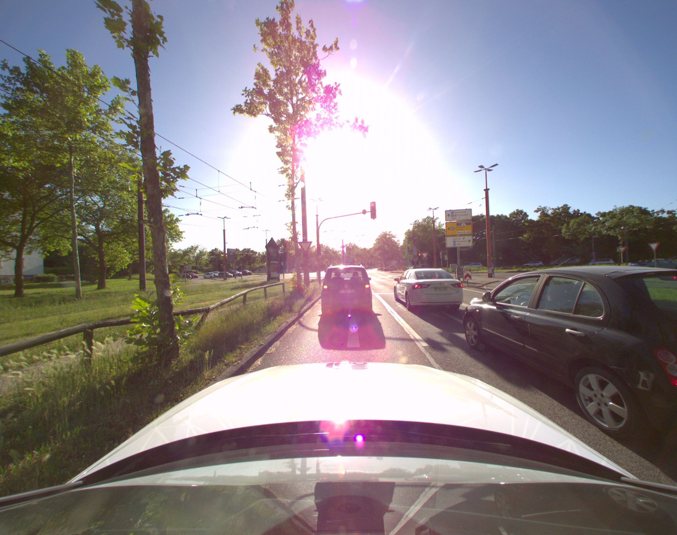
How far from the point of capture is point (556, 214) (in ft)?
198

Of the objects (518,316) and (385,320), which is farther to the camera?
(385,320)

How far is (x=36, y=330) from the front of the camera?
639cm

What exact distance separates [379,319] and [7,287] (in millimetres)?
42605

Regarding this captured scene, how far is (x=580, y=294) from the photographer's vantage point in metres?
2.95

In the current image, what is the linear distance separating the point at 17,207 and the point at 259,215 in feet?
67.7

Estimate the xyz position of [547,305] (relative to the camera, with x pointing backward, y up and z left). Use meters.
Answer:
(-3.37, -0.52, -2.71)

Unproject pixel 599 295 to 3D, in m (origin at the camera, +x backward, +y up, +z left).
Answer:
(-2.56, -0.30, -2.59)

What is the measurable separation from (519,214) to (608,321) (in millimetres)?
77631

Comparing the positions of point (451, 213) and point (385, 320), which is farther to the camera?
point (451, 213)

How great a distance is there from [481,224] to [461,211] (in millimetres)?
48438

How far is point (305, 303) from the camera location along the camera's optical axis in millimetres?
10071

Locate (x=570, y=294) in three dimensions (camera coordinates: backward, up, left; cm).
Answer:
(-312, -35, -280)

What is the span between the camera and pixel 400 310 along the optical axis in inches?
349

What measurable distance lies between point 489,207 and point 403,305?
25046 mm

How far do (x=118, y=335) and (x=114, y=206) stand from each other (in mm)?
23756

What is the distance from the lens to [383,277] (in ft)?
123

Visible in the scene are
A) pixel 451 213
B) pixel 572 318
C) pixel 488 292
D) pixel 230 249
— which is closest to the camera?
pixel 572 318

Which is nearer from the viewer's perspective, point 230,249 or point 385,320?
point 385,320

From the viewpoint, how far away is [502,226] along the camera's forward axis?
60143 millimetres

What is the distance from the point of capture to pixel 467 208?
21917mm

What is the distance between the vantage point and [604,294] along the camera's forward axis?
8.24 ft

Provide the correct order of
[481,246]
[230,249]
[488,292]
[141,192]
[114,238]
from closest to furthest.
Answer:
[141,192], [488,292], [114,238], [230,249], [481,246]
